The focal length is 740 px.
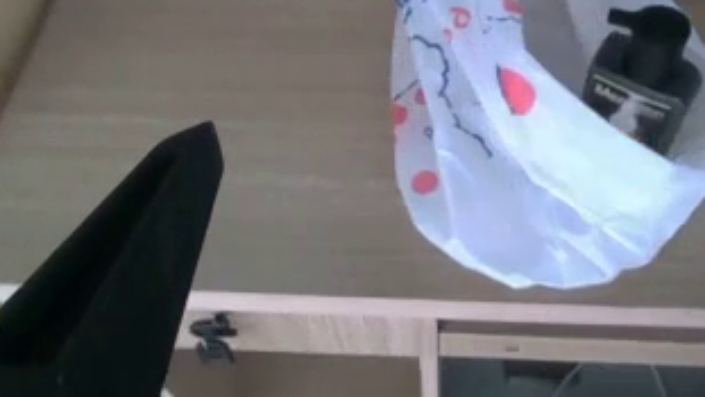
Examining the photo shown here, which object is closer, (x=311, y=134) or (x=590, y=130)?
(x=590, y=130)

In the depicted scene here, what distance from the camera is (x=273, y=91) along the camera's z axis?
0.564 metres

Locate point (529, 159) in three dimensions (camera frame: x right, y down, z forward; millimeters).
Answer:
(99, -21, 415)

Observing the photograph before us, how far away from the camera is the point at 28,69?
1.951 ft

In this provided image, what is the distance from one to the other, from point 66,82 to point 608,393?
0.896 m

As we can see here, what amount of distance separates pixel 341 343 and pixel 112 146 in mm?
223

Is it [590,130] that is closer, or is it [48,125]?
[590,130]

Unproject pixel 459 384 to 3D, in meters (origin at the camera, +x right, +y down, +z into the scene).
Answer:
(0.163, 0.286, 1.153)

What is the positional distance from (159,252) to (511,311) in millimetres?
383

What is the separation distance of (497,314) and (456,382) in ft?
2.370

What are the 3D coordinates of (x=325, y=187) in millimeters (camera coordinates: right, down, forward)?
(-18, -8, 515)

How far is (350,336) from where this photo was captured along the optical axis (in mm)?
574

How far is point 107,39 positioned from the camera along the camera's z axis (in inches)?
23.79

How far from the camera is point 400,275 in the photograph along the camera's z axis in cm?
47.5

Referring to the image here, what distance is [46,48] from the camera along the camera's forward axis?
603 mm

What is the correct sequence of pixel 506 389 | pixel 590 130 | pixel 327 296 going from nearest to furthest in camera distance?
1. pixel 590 130
2. pixel 327 296
3. pixel 506 389

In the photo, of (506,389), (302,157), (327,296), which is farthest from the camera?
(506,389)

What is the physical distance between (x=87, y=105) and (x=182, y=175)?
48.7cm

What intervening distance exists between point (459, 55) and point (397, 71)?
92 millimetres

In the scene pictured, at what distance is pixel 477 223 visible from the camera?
0.437 metres

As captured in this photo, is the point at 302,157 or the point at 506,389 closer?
the point at 302,157

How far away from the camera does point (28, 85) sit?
0.586 m

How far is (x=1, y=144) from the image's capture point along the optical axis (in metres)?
0.558
